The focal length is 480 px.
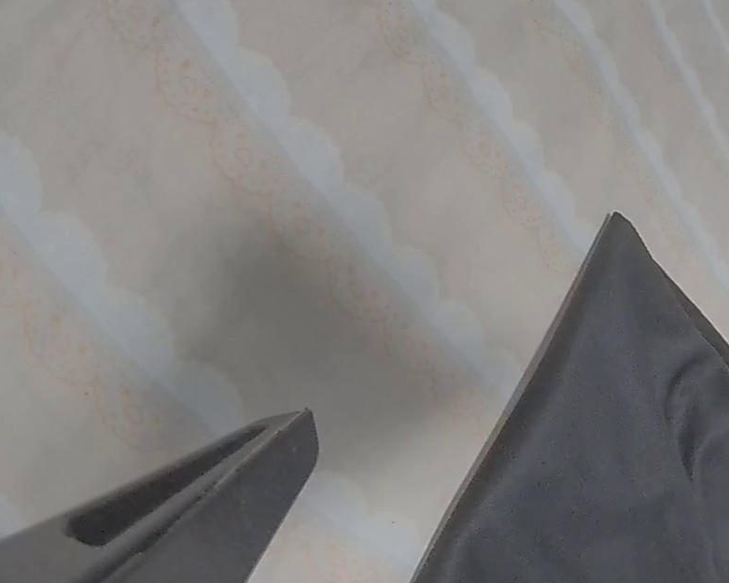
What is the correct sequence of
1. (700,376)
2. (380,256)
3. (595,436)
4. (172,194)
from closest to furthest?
1. (172,194)
2. (380,256)
3. (595,436)
4. (700,376)

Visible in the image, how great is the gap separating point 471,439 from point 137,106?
0.166m

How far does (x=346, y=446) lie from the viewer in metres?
0.174

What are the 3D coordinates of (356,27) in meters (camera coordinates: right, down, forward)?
(-0.008, -0.095, 0.165)

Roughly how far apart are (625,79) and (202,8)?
0.210 meters

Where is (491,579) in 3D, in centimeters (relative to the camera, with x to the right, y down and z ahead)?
(4.3, 11.9, 18.5)

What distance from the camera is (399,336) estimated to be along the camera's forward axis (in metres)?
0.180

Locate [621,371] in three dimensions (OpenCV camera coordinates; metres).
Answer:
(0.116, 0.042, 0.207)

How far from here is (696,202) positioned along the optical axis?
0.246 metres

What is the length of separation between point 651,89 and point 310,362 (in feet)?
0.763

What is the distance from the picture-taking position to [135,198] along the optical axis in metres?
0.145

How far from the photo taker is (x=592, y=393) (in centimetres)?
19.9

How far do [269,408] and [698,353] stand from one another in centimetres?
22.3

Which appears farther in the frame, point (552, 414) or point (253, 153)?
point (552, 414)

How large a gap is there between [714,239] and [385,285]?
0.747 feet

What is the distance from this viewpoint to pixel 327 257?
0.168 meters

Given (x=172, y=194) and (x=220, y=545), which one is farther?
(x=172, y=194)

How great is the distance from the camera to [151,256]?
0.148 m

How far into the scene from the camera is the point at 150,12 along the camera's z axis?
14.1 cm

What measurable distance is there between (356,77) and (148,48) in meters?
0.070

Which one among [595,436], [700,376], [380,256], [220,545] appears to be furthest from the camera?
[700,376]

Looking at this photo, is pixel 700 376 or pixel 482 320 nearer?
pixel 482 320

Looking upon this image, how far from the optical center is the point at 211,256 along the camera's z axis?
15.5 centimetres
